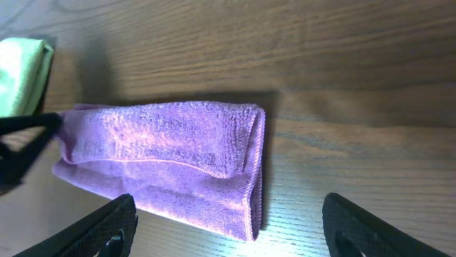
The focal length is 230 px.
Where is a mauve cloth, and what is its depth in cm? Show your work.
Location: (172, 153)
Opposite edges: (155, 213), (162, 104)
Span in pixels = √((162 − 155)² + (213 − 104)²) = 109 px
Physical span ≈ 11.1 cm
Depth = focal length × physical span / span in pixels = 230 × 11.1 / 109 = 23.4 cm
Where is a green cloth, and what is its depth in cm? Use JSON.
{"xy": [26, 53], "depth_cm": 37.2}
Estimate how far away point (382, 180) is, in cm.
15.6
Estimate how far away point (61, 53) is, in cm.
37.6
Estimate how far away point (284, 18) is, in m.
0.197
